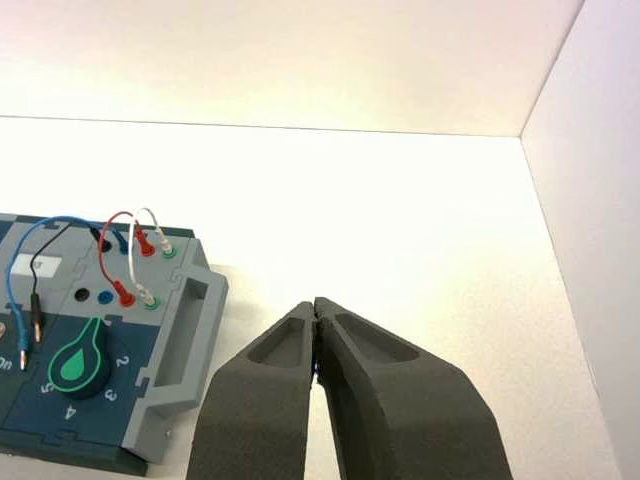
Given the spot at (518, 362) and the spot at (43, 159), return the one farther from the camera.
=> the spot at (43, 159)
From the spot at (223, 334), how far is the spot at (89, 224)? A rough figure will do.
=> approximately 181 millimetres
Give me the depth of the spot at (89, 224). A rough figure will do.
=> approximately 424 millimetres
